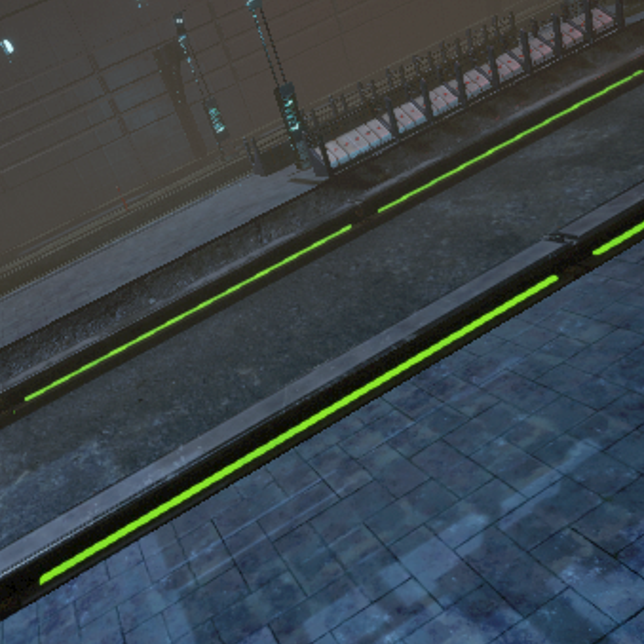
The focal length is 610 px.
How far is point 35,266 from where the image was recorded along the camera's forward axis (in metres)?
21.6

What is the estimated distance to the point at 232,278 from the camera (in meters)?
15.1

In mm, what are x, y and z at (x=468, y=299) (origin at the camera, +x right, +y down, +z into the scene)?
(2189, -300, 9747)

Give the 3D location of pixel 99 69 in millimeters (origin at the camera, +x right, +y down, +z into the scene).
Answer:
(-9980, -11108, 27038)

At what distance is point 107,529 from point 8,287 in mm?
15040

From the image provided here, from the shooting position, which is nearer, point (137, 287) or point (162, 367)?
point (162, 367)

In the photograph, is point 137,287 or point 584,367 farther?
point 137,287

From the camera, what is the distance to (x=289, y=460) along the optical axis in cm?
698

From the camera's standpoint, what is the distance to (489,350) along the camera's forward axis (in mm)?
7705

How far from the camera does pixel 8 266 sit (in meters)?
23.6

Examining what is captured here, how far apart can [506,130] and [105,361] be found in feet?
39.7

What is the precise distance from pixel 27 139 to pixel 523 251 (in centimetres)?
2372

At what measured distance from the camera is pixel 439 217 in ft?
50.0

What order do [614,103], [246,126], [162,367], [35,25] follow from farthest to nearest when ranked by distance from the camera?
[246,126], [35,25], [614,103], [162,367]

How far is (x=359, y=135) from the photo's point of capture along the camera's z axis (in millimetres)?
18311

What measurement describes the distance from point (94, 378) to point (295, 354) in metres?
5.33

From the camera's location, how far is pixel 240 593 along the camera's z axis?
5.45 meters

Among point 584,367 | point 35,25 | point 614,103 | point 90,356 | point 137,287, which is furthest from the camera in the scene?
point 35,25

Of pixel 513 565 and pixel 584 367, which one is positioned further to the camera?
pixel 584 367

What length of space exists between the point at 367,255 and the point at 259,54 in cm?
1960

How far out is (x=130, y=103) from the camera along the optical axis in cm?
2798

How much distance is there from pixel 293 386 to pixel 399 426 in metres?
2.56

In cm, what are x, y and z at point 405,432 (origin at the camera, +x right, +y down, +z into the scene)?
(89, 125, 681)
